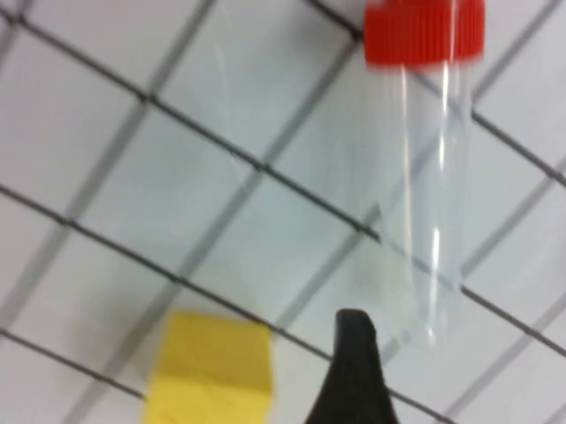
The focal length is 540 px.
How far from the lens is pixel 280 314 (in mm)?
189

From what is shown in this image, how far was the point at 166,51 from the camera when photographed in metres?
0.16

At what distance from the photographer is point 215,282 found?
18.3 cm

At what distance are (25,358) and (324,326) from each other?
0.10m

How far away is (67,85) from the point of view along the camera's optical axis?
0.522 feet

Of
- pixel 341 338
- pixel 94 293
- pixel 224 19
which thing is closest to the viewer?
pixel 341 338

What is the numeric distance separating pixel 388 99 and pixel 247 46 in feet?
0.15

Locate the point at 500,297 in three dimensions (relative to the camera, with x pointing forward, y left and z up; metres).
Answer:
(0.191, -0.076, -0.028)

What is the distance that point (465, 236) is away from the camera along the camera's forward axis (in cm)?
18.2

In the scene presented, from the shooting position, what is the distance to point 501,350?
199mm

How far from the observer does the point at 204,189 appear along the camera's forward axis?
17.2 centimetres

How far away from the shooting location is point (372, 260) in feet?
0.60

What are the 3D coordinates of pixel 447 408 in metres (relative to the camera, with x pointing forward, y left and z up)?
(0.207, -0.062, -0.073)

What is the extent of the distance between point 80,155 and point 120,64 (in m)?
0.03

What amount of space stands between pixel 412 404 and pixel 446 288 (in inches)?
1.97

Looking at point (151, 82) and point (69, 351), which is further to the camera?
point (69, 351)

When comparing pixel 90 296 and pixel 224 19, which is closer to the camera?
pixel 224 19

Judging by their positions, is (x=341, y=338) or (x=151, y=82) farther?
(x=151, y=82)

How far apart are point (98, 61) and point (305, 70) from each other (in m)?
0.06

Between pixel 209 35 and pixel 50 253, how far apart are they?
8.7 cm

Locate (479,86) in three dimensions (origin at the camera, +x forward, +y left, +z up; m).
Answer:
(0.165, -0.060, 0.040)

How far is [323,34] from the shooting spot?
0.16m

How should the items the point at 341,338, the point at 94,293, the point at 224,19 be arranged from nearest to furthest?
1. the point at 341,338
2. the point at 224,19
3. the point at 94,293
